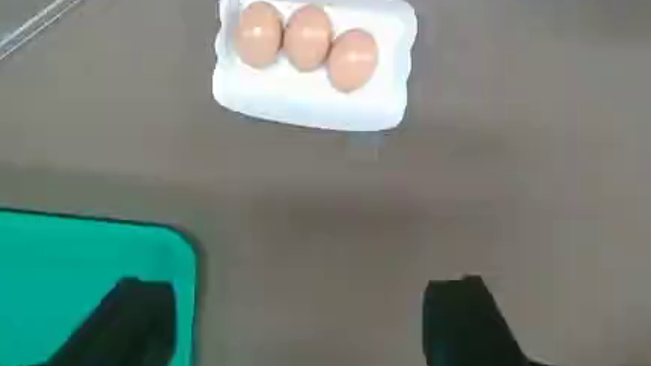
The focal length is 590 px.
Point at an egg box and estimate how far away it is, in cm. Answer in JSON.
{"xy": [314, 57], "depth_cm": 51.0}
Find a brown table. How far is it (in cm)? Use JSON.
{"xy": [562, 161], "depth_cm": 55.8}
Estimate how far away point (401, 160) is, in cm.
55.6
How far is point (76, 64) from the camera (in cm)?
53.9
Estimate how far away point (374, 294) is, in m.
0.576
